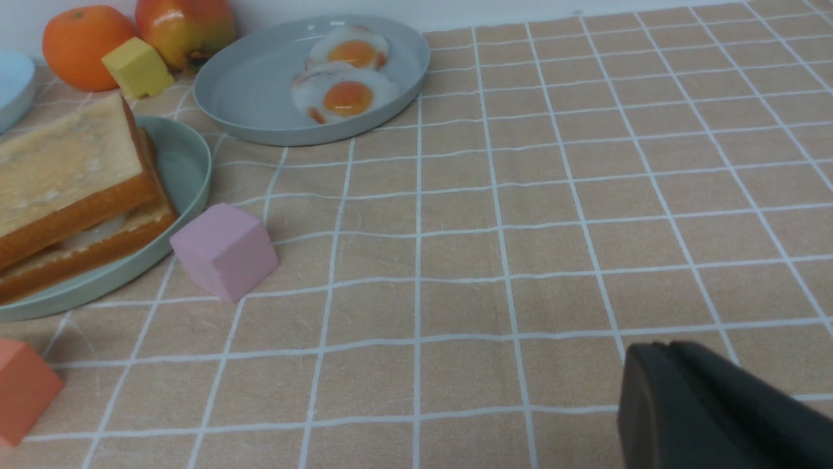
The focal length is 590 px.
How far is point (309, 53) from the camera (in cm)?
51.5
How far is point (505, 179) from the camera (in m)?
0.374
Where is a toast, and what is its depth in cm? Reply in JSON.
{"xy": [76, 173], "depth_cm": 33.9}
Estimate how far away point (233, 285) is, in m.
0.312
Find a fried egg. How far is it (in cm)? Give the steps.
Pixel: (354, 46)
Opposite edges: (312, 47), (389, 47)
Apparent size = 389 - 312 = 77 px
Real size ~ 6.9 cm
Depth = focal length * real size / apparent size = 590 * 6.9 / 77 = 52.9 cm
